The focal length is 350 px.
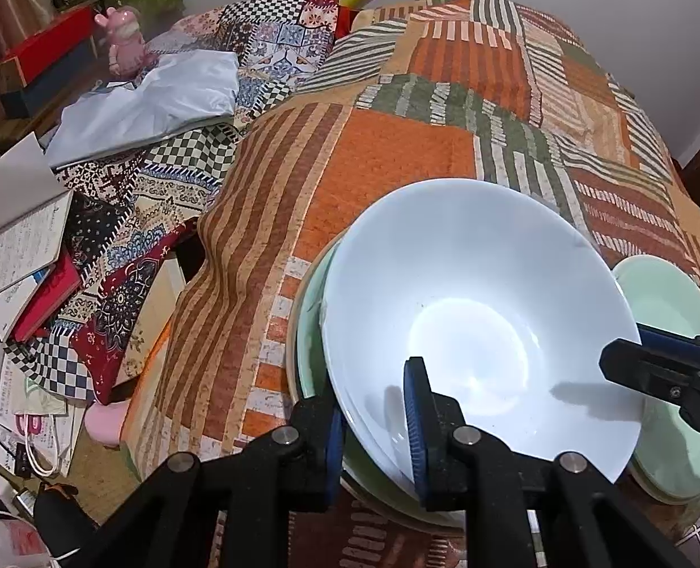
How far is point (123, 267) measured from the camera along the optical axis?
329 mm

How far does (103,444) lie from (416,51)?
629 mm

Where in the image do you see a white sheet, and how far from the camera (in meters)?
[152, 103], 0.490 meters

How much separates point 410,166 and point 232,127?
0.404m

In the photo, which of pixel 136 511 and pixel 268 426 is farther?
pixel 268 426

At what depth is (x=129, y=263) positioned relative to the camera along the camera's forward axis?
329 mm

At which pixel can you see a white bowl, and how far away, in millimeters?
(468, 312), 160 millimeters

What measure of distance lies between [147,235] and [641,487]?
1.983 feet

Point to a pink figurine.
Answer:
(123, 41)

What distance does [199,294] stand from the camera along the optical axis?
235 millimetres

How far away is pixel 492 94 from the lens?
358 mm

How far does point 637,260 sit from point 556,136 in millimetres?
212

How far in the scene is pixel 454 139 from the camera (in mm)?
280

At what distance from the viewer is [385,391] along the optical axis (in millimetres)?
127

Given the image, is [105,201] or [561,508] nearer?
[561,508]

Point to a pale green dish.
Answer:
[310,324]

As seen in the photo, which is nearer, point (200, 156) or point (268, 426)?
point (268, 426)

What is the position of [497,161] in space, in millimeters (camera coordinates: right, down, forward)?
(129, -109, 275)

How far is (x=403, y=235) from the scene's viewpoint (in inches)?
5.56

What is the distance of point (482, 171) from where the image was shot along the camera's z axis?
261 millimetres

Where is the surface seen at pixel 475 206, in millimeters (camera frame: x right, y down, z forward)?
(57, -36, 150)
